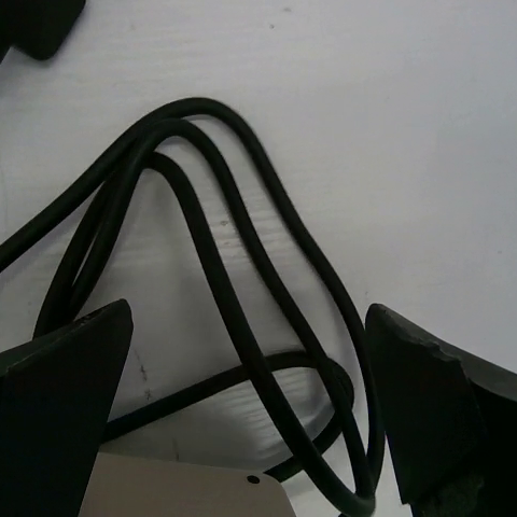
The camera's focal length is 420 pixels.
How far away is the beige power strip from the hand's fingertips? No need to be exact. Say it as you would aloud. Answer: Sixty-nine millimetres
